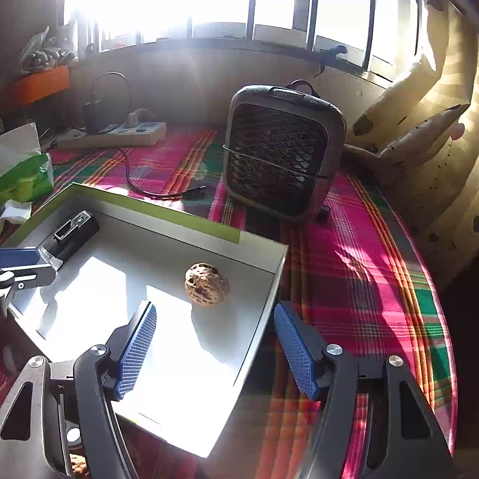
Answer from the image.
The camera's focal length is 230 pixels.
Teleop here, how wide is the walnut @ (206, 285) so I can set the jaws, in cm? Reply in plain English.
Answer: About 3.2 centimeters across.
In terms of depth, which comes first from the camera: the plaid cloth @ (357, 280) or the walnut @ (206, 285)? Reply in plain English.
Answer: The walnut is nearer.
